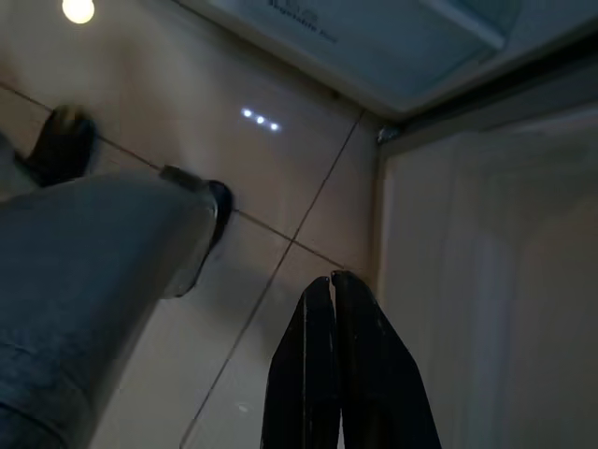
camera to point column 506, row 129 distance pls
32 centimetres.

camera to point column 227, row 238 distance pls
64 centimetres.

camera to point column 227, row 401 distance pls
65 centimetres.

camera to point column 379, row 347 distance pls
7 centimetres.

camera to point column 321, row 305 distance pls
8 centimetres.

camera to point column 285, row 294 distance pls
65 centimetres.

